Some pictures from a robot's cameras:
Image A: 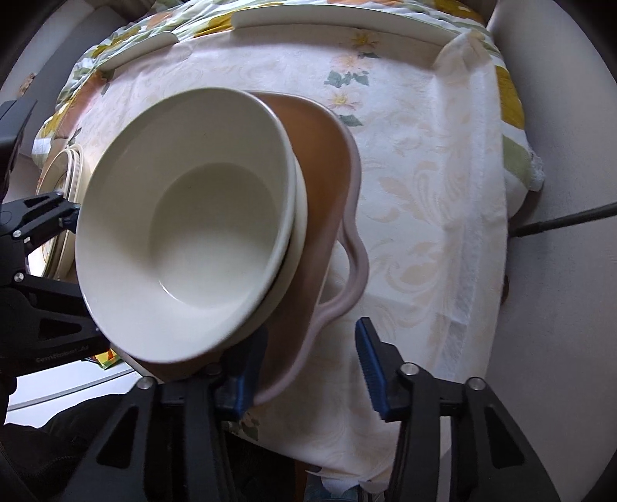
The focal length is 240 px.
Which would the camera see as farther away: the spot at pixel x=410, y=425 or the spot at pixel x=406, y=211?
the spot at pixel x=406, y=211
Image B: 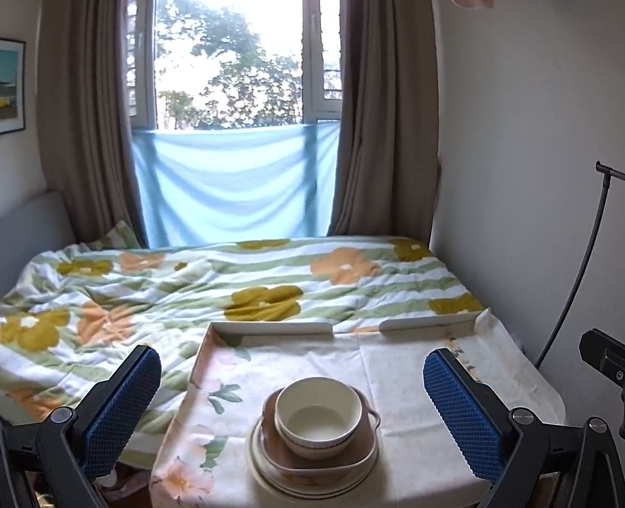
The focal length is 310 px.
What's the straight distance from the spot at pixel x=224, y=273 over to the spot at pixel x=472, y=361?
approximately 101.8 cm
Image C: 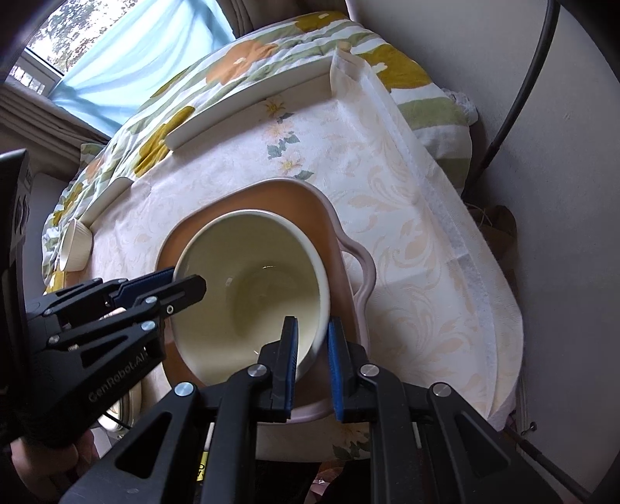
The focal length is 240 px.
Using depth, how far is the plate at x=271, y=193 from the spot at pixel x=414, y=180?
approximately 10.4 cm
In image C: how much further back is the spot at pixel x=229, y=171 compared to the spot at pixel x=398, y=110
approximately 10.5 cm
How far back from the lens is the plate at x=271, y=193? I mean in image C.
approximately 14.3 cm
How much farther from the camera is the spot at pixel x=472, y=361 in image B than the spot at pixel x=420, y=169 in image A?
42.8 cm
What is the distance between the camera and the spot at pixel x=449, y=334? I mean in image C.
approximately 14.6 cm
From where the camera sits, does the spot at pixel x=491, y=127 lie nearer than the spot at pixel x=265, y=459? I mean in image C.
no
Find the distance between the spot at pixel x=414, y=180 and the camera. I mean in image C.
approximately 15.7 cm
